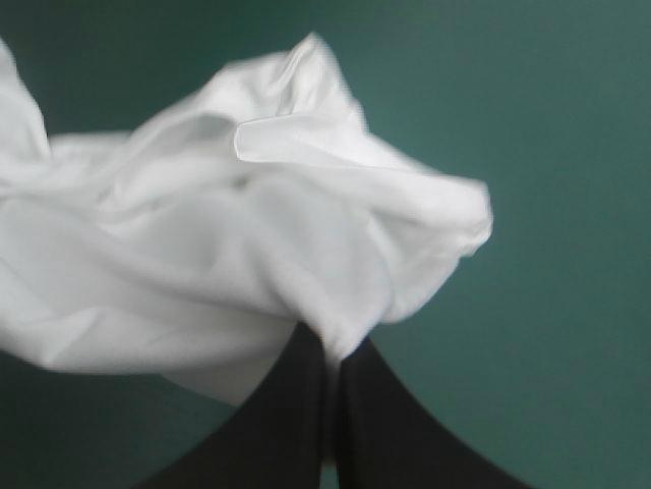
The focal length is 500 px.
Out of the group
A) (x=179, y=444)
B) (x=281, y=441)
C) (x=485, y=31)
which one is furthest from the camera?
(x=485, y=31)

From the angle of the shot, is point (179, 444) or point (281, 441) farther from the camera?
point (179, 444)

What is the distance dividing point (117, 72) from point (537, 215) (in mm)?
381

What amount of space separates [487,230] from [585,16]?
9.52 inches

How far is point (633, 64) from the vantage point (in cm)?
48.6

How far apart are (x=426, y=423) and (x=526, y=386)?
375mm

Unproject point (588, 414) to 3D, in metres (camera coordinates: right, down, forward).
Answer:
(0.211, 0.154, 0.405)

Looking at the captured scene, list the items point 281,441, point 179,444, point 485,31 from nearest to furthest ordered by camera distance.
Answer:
point 281,441 → point 179,444 → point 485,31

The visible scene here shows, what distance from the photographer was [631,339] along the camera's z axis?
0.42 meters

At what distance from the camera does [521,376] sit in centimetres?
40.8

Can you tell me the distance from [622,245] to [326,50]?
312 millimetres

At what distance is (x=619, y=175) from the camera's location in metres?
0.46

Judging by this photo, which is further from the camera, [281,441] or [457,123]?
[457,123]

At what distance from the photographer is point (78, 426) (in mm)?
363

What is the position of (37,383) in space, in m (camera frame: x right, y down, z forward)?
(-0.207, 0.117, 0.365)

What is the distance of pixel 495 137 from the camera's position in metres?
0.45

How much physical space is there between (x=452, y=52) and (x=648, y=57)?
0.20 meters

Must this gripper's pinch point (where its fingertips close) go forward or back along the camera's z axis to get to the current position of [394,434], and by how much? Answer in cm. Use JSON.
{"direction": "back", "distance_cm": 5.0}

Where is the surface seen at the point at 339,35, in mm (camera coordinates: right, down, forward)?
(13, -168, 458)

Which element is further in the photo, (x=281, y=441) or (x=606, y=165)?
(x=606, y=165)

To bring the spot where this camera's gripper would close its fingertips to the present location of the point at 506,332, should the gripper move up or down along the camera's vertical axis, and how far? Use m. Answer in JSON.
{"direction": "down", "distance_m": 0.060}

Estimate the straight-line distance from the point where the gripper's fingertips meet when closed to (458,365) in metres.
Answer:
0.31

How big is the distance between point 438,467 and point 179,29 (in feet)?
1.48

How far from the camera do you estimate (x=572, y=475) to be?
39.1cm

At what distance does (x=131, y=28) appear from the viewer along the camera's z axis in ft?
1.44

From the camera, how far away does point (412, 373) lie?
0.40 m

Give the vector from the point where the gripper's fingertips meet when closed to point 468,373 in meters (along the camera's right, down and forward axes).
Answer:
(0.114, 0.090, 0.282)
